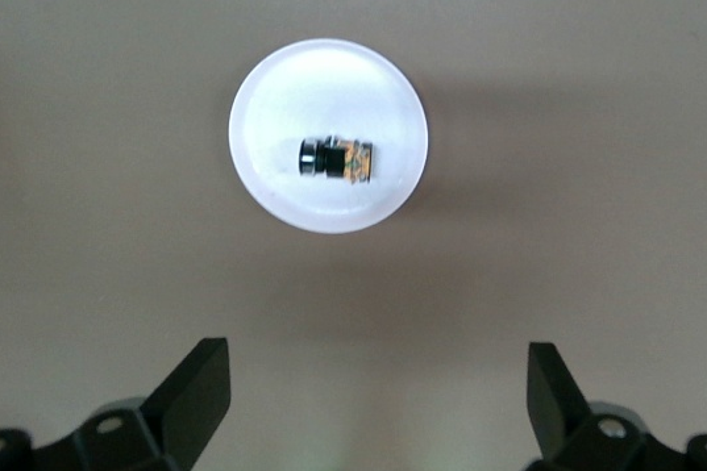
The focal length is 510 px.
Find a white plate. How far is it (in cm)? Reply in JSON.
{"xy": [317, 88], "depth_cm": 47.7}
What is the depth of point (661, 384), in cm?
58.1
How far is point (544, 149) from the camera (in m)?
0.500
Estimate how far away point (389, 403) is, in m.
0.585
